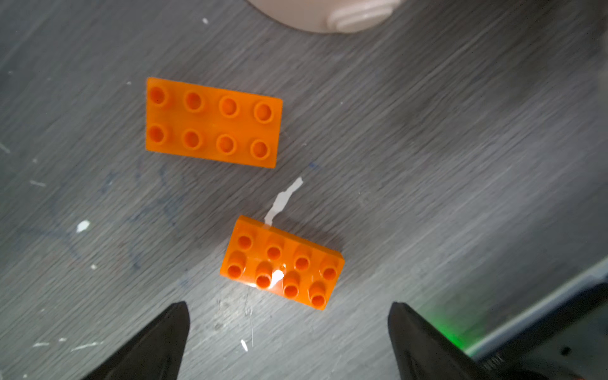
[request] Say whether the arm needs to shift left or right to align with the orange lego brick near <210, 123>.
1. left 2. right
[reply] 1. left
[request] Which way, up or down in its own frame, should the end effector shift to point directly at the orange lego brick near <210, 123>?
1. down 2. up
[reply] 2. up
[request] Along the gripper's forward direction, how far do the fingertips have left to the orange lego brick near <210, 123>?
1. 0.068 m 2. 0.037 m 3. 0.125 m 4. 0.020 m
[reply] 2. 0.037 m
